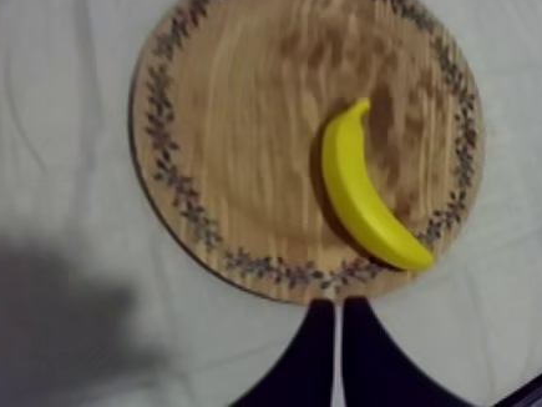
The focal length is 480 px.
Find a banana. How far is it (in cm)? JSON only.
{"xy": [366, 194], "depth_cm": 40.0}
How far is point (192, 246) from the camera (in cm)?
36.7
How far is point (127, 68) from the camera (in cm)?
36.9
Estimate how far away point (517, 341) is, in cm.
46.5
